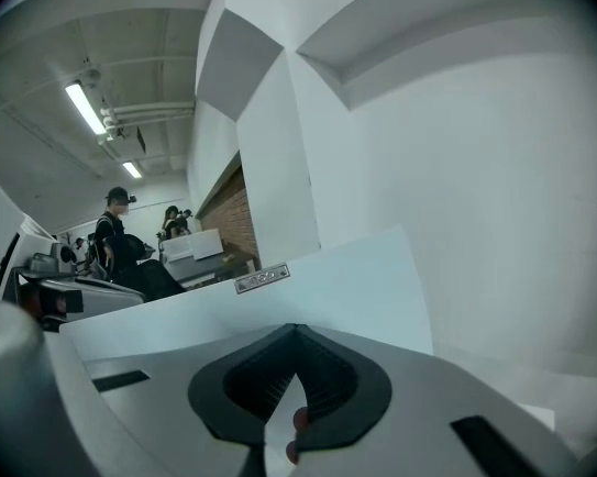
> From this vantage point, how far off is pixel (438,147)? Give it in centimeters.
About 27 centimeters.
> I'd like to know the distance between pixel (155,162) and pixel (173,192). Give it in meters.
That's roughly 1.18 meters.
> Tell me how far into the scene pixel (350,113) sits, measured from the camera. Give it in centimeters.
I'd estimate 41 centimeters.
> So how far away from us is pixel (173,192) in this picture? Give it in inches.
Pixel (173,192) sits about 179 inches away.
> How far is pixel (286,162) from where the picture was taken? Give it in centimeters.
Approximately 40 centimeters.
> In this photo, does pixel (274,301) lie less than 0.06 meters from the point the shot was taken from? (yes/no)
no
